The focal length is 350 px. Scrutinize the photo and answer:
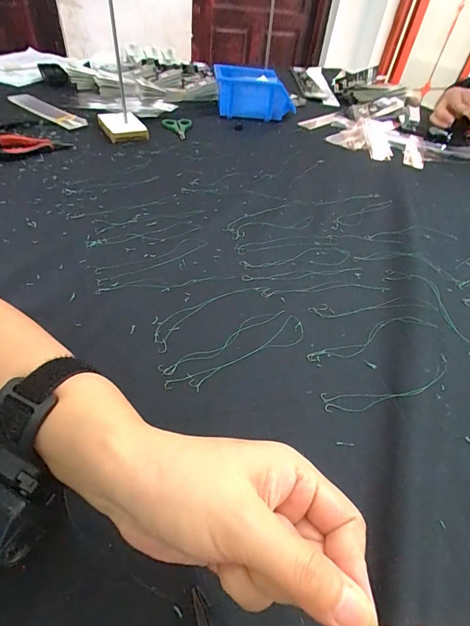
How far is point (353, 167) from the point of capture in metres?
0.67

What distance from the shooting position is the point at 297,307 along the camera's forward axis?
38.7 centimetres

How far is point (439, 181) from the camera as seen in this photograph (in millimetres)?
673

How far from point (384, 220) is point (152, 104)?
1.927 ft

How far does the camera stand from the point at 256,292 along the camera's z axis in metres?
0.40

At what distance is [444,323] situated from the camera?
1.265ft

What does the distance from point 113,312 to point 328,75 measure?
1121 millimetres

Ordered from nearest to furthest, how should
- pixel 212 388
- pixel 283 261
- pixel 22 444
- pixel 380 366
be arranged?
pixel 22 444, pixel 212 388, pixel 380 366, pixel 283 261

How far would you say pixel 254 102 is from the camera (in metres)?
0.78

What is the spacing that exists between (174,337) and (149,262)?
0.372 ft

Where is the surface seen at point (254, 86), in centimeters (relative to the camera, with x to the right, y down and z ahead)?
(4.3, -49.8, 76.7)

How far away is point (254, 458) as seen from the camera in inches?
6.59

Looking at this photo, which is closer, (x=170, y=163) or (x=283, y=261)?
(x=283, y=261)

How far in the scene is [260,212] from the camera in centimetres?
52.3

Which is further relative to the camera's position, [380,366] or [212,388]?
[380,366]

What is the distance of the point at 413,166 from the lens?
0.71 m

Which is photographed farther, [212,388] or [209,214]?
[209,214]

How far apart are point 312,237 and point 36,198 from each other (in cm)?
38.7

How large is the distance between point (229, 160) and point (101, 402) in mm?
554

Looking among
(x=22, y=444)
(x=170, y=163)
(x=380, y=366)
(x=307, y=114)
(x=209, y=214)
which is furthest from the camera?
(x=307, y=114)

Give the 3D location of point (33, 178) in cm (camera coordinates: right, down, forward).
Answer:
(-30.0, -20.0, 52.0)

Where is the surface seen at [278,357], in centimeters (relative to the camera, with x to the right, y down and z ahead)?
(4.2, 4.3, 33.7)

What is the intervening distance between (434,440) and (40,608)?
29.8cm
